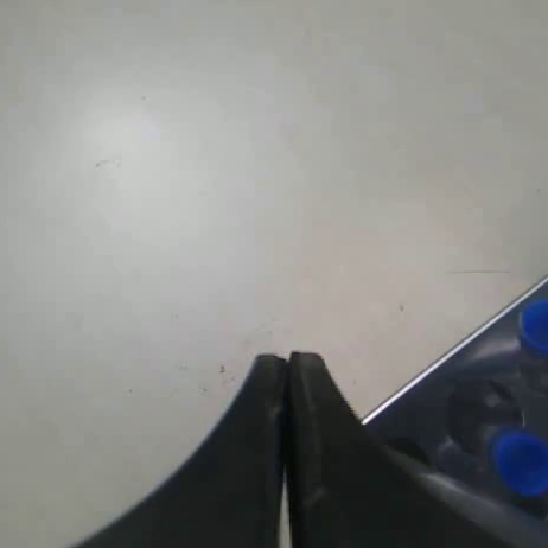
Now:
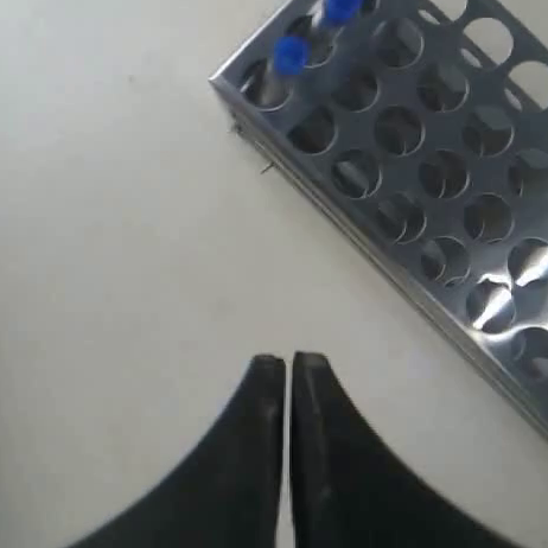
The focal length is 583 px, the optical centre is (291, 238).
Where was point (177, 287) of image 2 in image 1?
out of view
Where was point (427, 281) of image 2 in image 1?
out of view
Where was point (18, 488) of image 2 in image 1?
out of view
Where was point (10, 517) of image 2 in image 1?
out of view
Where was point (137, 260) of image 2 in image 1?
out of view
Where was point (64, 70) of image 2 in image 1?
[118, 346]
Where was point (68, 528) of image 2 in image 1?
out of view
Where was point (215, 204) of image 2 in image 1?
out of view
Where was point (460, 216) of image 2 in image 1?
out of view
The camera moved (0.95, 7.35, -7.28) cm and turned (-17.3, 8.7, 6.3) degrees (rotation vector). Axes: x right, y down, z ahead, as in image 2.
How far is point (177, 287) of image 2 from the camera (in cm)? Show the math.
Match in image 1: out of view, so can't triangulate
Estimated depth ≈ 32.5 cm
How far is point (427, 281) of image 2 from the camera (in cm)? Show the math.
Match in image 1: out of view, so can't triangulate
Estimated depth ≈ 24.1 cm
